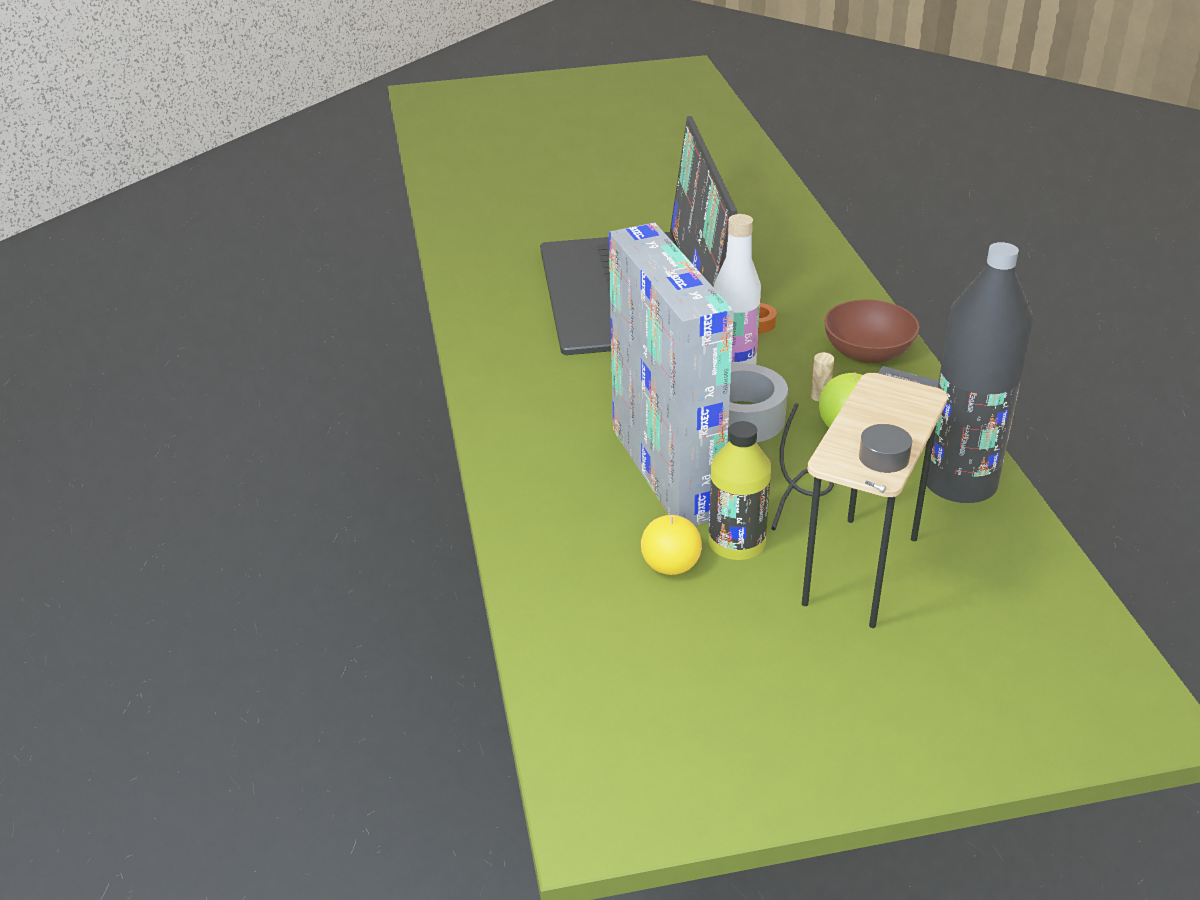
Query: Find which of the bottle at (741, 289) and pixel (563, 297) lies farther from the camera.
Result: Pixel (563, 297).
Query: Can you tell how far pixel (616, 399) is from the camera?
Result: 5.2 feet.
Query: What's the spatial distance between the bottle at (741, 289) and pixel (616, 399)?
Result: 0.7 feet.
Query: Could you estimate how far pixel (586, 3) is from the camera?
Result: 17.4 feet.
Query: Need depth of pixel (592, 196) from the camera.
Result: 7.1 feet.
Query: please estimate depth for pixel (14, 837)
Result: 6.8 feet.
